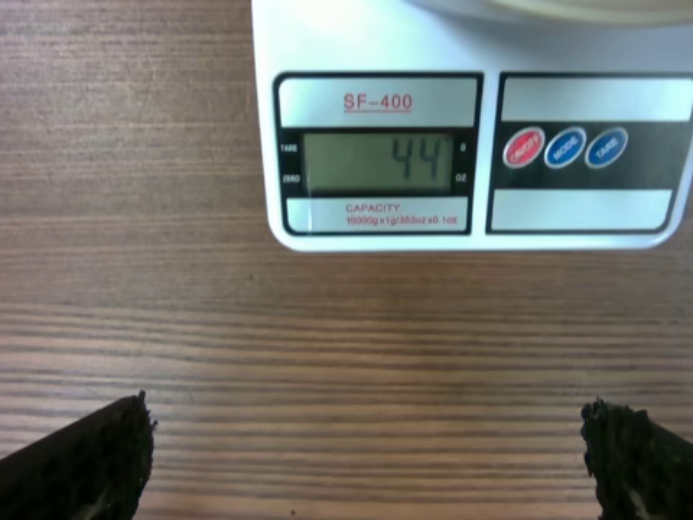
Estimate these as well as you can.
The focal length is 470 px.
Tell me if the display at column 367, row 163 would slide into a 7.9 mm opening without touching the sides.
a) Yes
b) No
b
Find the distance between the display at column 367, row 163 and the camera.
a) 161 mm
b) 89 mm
a
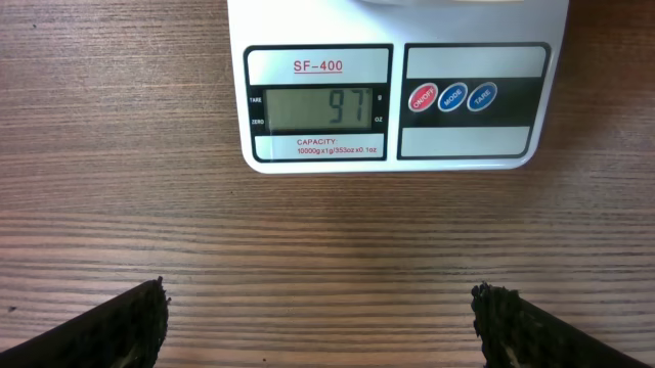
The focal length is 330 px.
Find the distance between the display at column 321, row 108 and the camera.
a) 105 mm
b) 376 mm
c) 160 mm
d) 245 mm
c
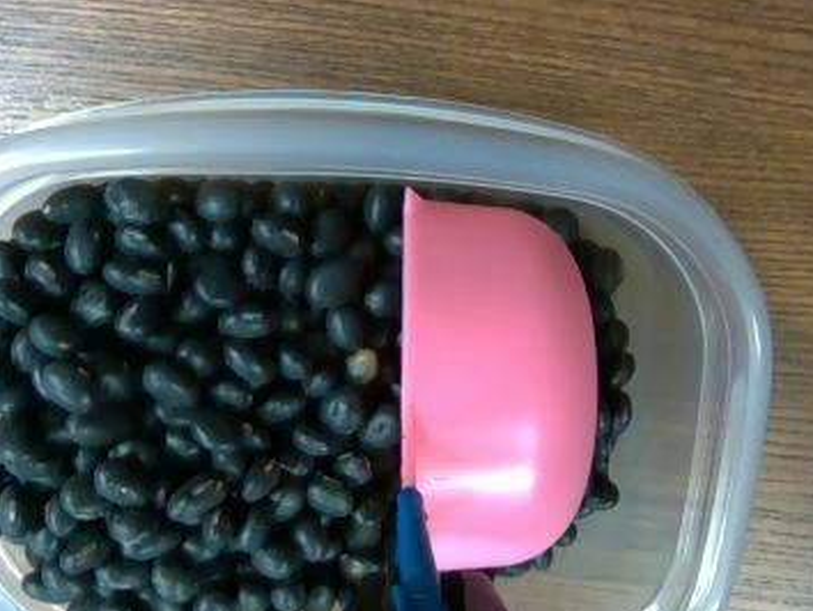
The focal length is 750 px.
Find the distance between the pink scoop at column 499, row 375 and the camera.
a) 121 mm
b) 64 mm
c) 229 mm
a
